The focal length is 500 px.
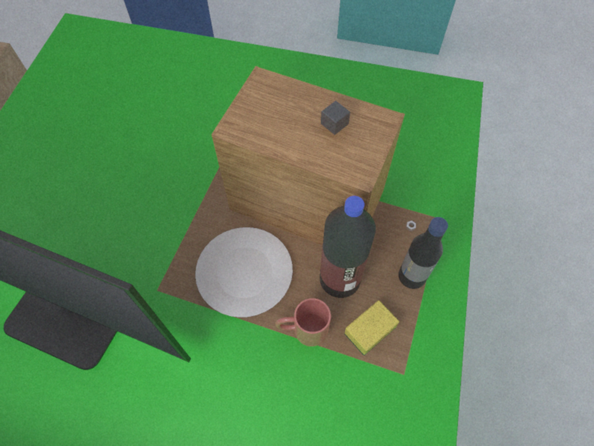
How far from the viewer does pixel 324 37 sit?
2.506m

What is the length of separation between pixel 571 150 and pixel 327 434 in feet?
6.009

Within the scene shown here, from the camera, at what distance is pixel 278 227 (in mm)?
1114

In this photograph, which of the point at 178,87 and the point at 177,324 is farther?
the point at 178,87

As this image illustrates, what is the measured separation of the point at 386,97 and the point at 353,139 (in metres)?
0.453

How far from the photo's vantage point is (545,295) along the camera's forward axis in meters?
1.858

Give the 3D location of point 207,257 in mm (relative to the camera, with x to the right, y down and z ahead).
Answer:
(-192, 74, 1074)

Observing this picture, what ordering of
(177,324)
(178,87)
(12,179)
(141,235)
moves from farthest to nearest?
(178,87)
(12,179)
(141,235)
(177,324)

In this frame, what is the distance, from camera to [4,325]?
1007 mm

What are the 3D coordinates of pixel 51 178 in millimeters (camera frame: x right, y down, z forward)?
(-582, -105, 1186)

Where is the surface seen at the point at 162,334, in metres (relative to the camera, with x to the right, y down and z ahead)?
(-0.202, 0.166, 0.749)

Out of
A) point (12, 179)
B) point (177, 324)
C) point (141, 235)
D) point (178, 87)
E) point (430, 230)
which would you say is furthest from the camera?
point (178, 87)

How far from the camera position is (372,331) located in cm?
96.8

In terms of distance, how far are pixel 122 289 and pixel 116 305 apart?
11.6 centimetres

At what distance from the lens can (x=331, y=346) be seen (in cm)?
99.5

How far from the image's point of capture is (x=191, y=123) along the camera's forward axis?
49.80 inches

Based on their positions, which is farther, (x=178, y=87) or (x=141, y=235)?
(x=178, y=87)

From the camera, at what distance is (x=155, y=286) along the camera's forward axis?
105.6 cm

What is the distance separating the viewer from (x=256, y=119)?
3.046 feet

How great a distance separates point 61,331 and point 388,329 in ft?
2.128

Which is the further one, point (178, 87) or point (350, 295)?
point (178, 87)

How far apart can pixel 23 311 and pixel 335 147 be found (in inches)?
28.11

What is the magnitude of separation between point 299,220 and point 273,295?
0.540 ft
